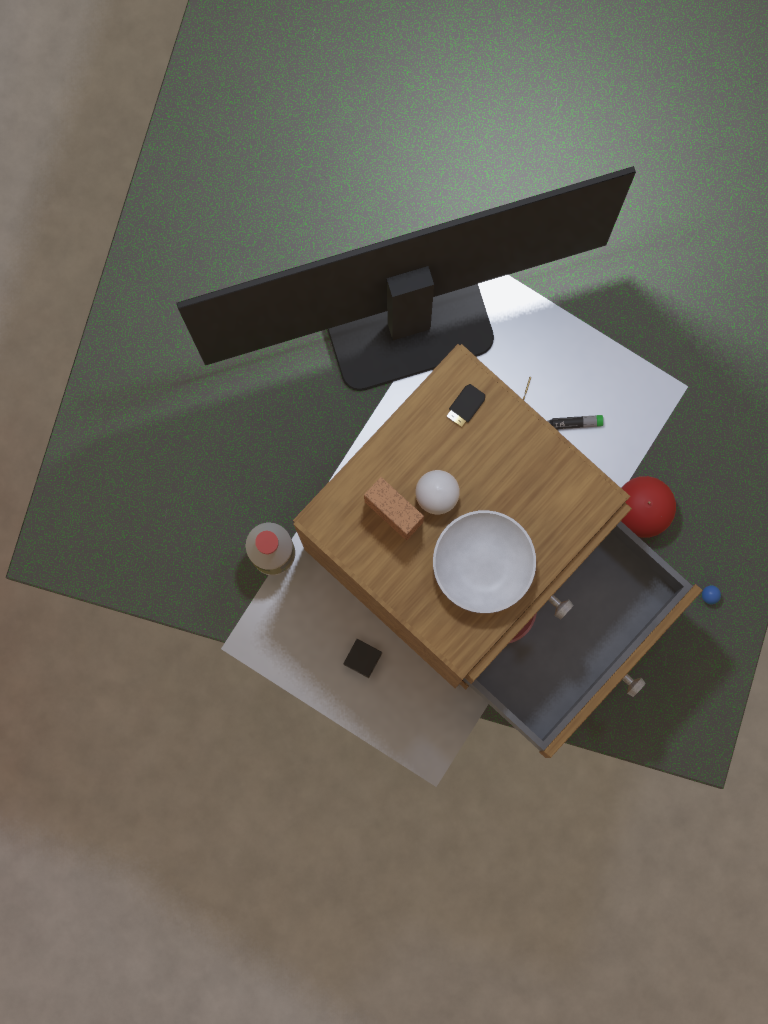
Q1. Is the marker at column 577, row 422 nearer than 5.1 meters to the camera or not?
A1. Yes

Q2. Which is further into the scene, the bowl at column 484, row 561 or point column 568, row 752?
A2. point column 568, row 752

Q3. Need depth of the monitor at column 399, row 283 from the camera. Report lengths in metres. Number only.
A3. 2.61

